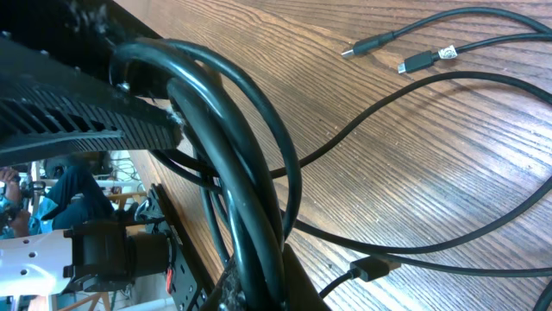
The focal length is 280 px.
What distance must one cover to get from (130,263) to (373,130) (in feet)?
1.198

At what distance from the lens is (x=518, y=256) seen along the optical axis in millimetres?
178

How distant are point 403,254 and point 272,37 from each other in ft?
0.978

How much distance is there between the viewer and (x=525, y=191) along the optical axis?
0.588 feet

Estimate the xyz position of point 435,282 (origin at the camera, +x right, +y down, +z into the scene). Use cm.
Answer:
(12.3, 9.7, 20.9)

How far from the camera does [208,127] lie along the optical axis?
0.210 feet

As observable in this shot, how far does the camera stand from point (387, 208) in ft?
0.790

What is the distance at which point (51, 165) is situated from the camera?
8.748 ft

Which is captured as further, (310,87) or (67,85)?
(310,87)

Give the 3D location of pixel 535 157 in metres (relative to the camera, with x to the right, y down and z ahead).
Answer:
(0.168, 0.002, 0.178)

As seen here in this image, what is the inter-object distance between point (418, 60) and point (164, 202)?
46.6 centimetres

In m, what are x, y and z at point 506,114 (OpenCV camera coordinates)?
(0.160, -0.027, 0.190)

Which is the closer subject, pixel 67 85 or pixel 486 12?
pixel 67 85

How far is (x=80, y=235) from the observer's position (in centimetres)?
34.9

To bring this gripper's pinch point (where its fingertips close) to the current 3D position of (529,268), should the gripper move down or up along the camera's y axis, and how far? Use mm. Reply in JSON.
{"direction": "down", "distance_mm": 37}

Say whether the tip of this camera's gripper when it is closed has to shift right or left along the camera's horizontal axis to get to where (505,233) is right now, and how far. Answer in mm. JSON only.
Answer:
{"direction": "right", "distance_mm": 154}

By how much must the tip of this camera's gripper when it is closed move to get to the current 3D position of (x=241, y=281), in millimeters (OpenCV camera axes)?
(-7, -6, -32)

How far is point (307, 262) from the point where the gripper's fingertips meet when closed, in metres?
0.218

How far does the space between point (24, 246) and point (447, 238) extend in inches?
16.51

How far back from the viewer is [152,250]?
0.417 meters

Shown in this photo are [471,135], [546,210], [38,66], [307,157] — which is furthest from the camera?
[307,157]

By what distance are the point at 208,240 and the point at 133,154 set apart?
0.396 meters

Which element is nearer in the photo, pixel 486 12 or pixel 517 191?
pixel 517 191

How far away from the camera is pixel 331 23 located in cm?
30.4

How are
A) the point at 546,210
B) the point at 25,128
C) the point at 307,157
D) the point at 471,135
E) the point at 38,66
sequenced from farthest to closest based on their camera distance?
the point at 307,157 > the point at 471,135 > the point at 546,210 > the point at 25,128 > the point at 38,66

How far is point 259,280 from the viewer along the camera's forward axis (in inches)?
2.43

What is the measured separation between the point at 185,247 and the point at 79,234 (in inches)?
5.77
